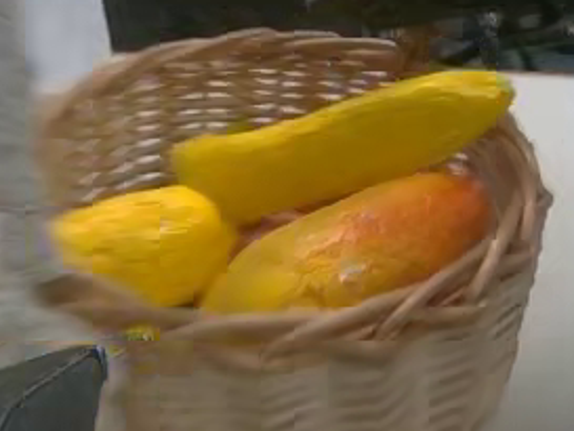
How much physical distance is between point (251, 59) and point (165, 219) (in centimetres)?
12.4

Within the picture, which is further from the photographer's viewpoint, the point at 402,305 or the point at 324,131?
the point at 324,131

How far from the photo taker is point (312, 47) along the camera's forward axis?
402 millimetres

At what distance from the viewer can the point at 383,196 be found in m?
0.313

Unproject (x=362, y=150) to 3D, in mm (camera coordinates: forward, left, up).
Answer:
(320, -28, 24)

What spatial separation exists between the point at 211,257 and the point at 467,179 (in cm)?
10.3

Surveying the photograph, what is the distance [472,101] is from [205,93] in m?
0.157

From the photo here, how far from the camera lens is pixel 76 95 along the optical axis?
38.6 centimetres

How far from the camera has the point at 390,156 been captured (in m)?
0.318

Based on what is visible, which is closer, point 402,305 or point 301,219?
point 402,305

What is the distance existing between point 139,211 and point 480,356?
13.8 cm

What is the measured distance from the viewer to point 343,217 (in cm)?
30.7

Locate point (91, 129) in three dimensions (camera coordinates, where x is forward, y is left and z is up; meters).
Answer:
(0.392, 0.091, 0.039)

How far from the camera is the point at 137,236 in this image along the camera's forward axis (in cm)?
31.1

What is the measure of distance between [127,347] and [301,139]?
0.123 metres

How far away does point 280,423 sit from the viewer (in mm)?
256

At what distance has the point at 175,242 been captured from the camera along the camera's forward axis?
31.4cm

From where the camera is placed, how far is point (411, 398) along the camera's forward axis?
270 mm

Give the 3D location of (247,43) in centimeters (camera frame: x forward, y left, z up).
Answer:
(40.9, 1.9, 8.2)

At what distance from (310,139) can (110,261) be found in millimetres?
89
